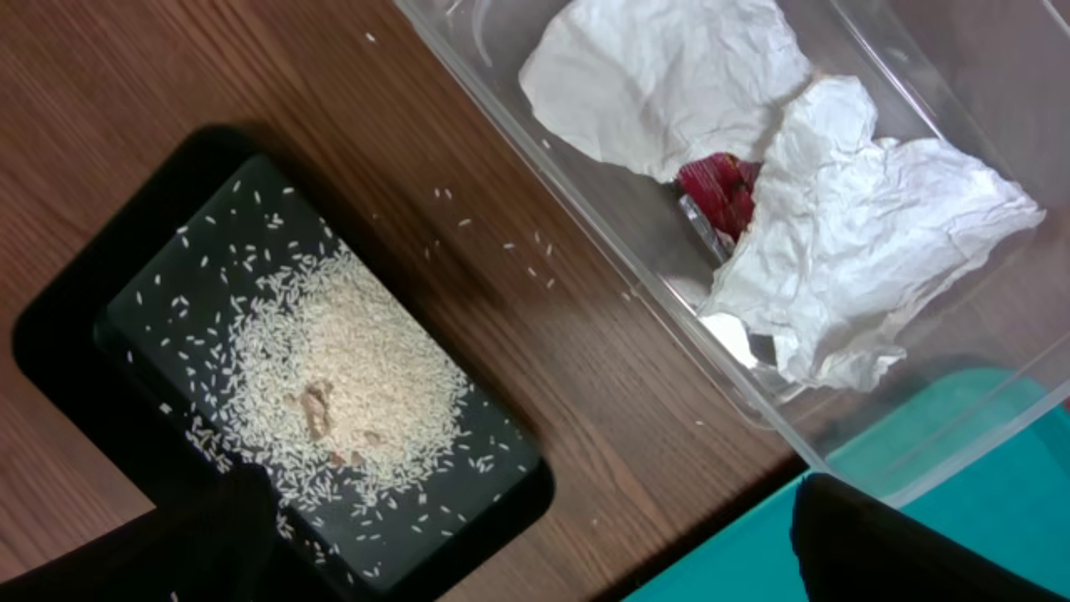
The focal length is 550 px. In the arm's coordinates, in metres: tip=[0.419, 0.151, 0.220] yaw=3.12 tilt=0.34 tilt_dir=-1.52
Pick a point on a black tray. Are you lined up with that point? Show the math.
Black tray: at (91, 357)
Spot straight below the gripper: (545, 315)
Offset right in the picture ≈ -0.278 m
Offset up in the picture ≈ -0.028 m
Picture right, in the arm's axes = (cos(yaw), sin(yaw)) = (cos(3.12), sin(3.12)) = (-1.000, 0.022)
Picture up, in the arm's axes = (-sin(yaw), cos(yaw)) = (-0.022, -1.000)
Move = offset right × picture right + offset up × picture up = -0.278 × (-1.000, 0.022) + (-0.028) × (-0.022, -1.000) = (0.279, 0.022) m
New position = tip + move = (0.419, 0.151) + (0.279, 0.022) = (0.698, 0.173) m
Length of the move = √(0.279² + 0.022²) = 0.280 m
Lined up (within 0.02 m)? 0.280 ≥ 0.02, so no
